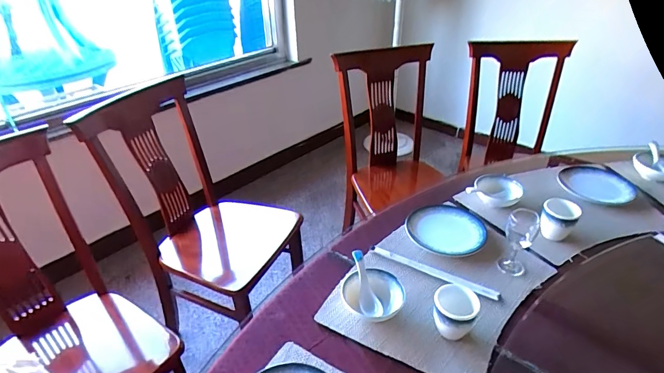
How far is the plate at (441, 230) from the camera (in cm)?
91.6
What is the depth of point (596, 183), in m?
1.041
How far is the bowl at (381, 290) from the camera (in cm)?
73.3
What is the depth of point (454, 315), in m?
0.644
